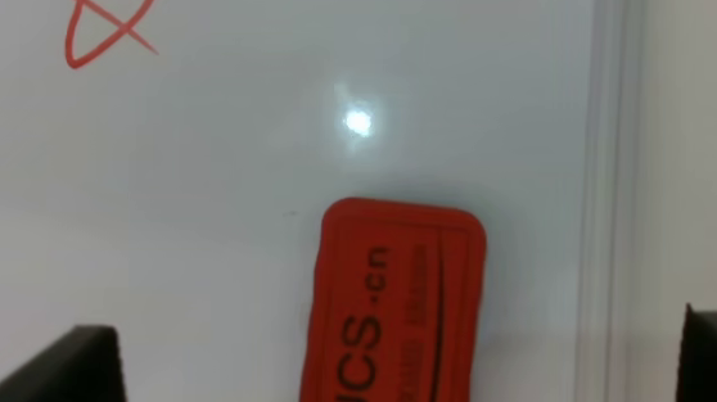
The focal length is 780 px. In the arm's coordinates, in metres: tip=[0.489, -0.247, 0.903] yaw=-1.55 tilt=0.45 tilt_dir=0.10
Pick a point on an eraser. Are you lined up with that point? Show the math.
Eraser: pixel (396, 344)
Spot straight below the gripper: (387, 272)
Gap right in the picture ≈ 0.004 m
Gap up in the picture ≈ -0.023 m
Picture right, in the arm's axes = (cos(yaw), sin(yaw)) = (cos(-1.55), sin(-1.55)) = (0.021, -1.000)
Picture up, in the arm's axes = (-sin(yaw), cos(yaw)) = (1.000, 0.021)
Move = gap right * picture right + gap up * picture up = 0.004 * (0.021, -1.000) + (-0.023) * (1.000, 0.021) = (-0.023, -0.004) m
Goal = tip + move = (0.489, -0.247) + (-0.023, -0.004) = (0.466, -0.251) m
Distance to move = sqrt((-0.023)^2 + (-0.004)^2) = 0.023 m
Lined up (within 0.02 m)? 0.023 >= 0.02, so no
